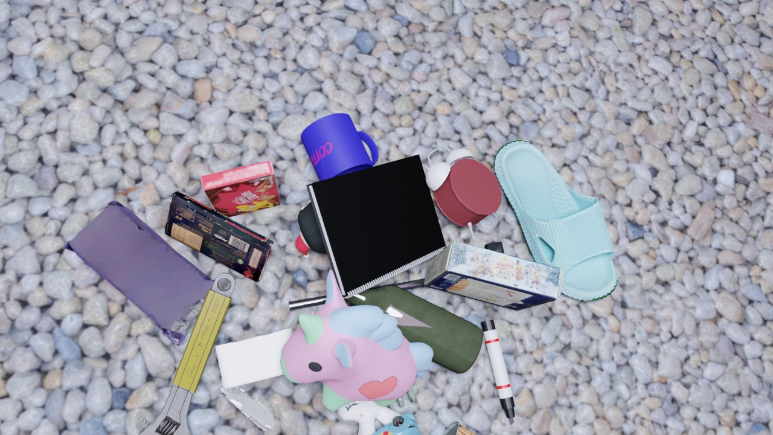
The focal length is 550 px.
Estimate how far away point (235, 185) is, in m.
0.739
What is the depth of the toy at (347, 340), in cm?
66.1
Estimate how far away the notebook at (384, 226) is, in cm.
75.1
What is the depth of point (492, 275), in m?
0.717
